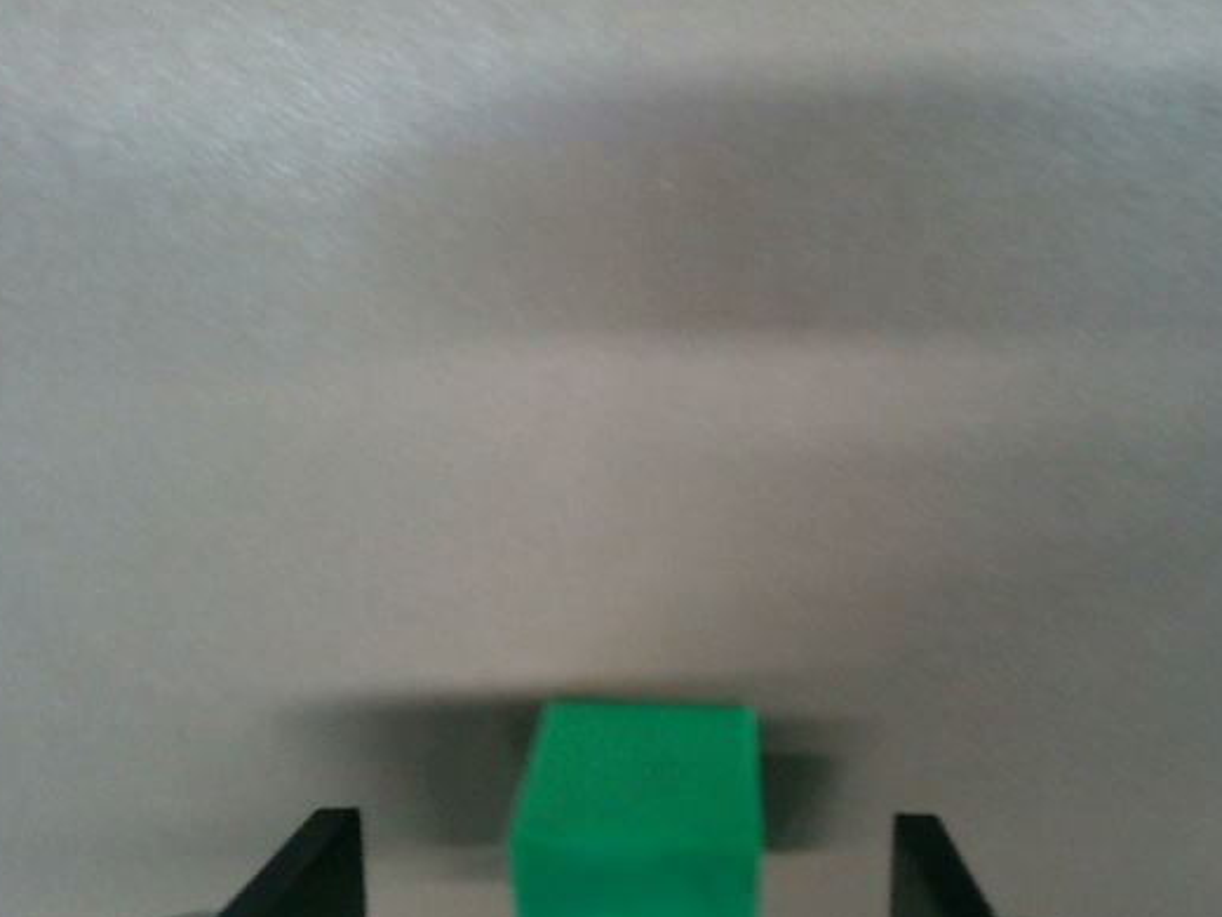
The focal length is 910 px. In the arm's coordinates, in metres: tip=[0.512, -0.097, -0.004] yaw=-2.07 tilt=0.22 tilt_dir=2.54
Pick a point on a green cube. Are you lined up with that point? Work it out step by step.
Green cube: pixel (635, 861)
Where the gripper would land: (629, 871)
Gap right in the image: about 0.005 m
Gap up in the image: about 0.029 m
Image right, in the arm's axes = (cos(yaw), sin(yaw)) = (cos(-2.07), sin(-2.07)) = (-0.479, -0.878)
Image up, in the arm's axes = (-sin(yaw), cos(yaw)) = (0.878, -0.479)
Move = gap right * image right + gap up * image up = 0.005 * (-0.479, -0.878) + 0.029 * (0.878, -0.479) = (0.023, -0.018) m
Target = tip + move = (0.512, -0.097) + (0.023, -0.018) = (0.535, -0.115) m
Length of the move = sqrt(0.023^2 + (-0.018)^2) = 0.029 m
Lined up (within 0.02 m)? 0.029 >= 0.02, so no
